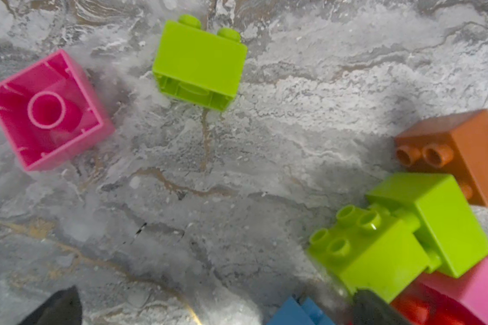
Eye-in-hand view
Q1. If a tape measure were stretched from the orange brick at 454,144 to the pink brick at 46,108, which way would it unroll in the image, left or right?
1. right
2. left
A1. 2

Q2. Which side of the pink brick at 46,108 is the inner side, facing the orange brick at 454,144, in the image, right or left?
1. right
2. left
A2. 1

